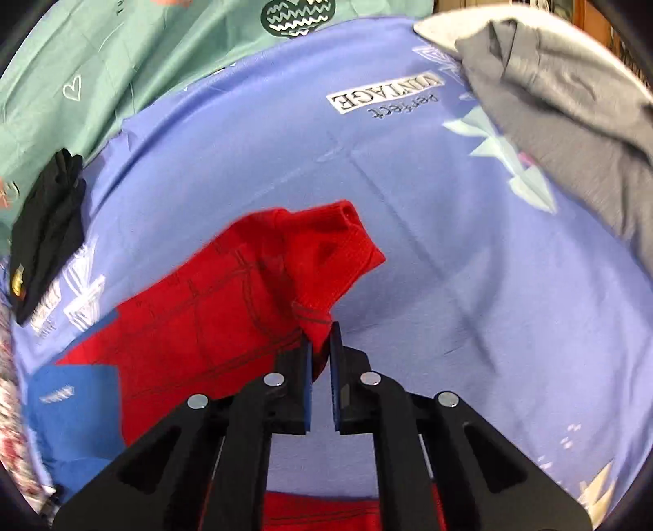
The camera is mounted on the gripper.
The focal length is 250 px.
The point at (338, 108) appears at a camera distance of 23.6 centimetres.
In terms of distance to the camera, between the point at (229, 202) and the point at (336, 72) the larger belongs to the point at (336, 72).
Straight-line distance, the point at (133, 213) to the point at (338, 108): 26.0 centimetres.
